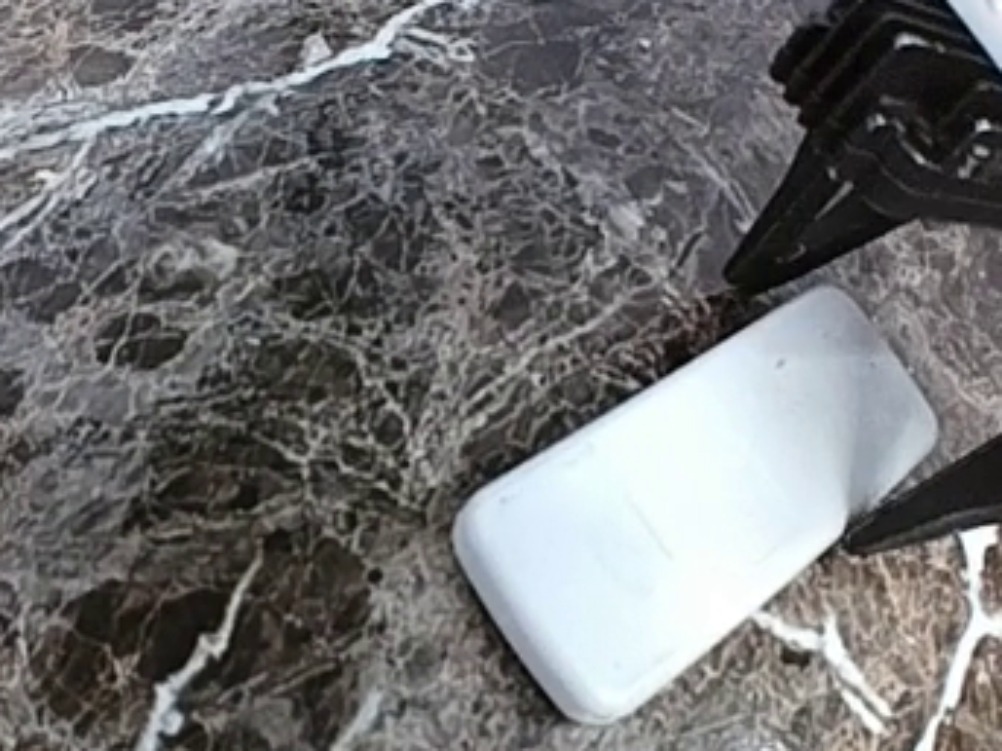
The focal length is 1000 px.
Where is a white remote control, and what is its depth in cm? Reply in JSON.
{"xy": [664, 521], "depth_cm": 20.3}
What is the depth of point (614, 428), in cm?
21.0
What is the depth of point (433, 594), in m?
0.204
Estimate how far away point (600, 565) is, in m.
0.196
